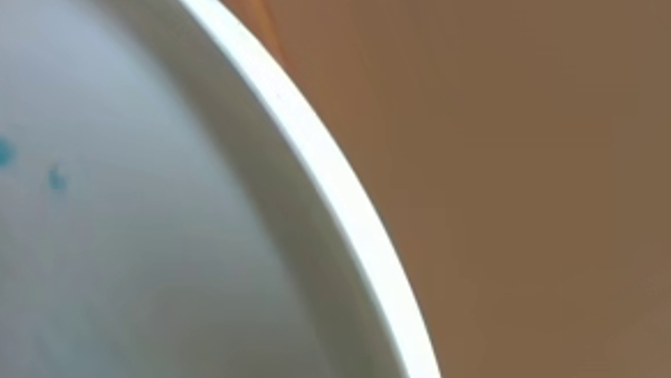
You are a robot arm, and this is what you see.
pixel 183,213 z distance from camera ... 12.5 centimetres
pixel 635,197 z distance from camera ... 47.6 centimetres
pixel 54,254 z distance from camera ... 13.7 centimetres
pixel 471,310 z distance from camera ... 58.3 centimetres
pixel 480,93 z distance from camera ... 50.7 centimetres
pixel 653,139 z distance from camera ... 45.5 centimetres
